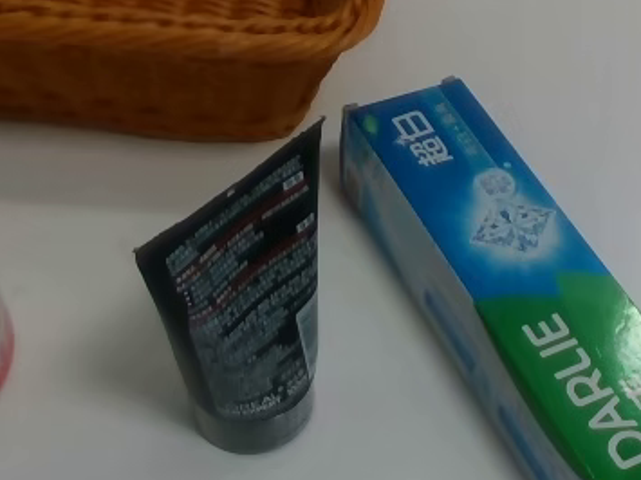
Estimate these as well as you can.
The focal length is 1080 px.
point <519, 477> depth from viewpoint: 40.5 cm
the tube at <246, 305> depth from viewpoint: 35.4 cm
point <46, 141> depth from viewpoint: 51.6 cm
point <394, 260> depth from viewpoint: 46.5 cm
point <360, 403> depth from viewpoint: 42.5 cm
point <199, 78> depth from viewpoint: 45.9 cm
